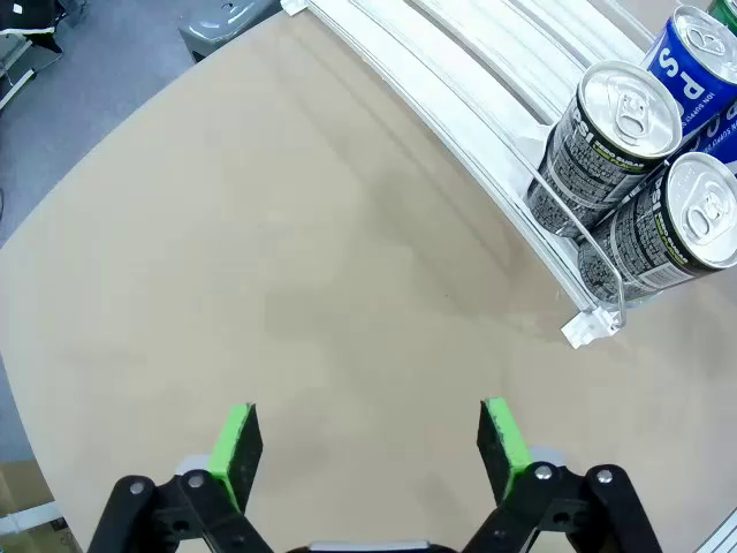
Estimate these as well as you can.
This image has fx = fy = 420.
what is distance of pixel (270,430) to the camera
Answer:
0.261m
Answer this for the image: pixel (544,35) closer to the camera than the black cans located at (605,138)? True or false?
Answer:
false
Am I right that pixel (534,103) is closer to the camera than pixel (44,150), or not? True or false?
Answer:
true
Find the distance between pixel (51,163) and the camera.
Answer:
1.422m
